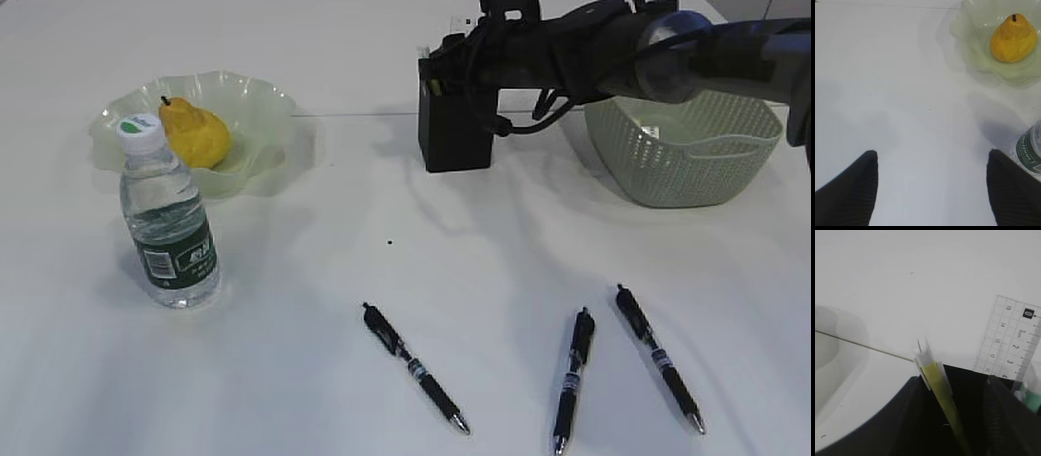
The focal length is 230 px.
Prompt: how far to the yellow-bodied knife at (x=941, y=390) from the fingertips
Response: 0.9 in

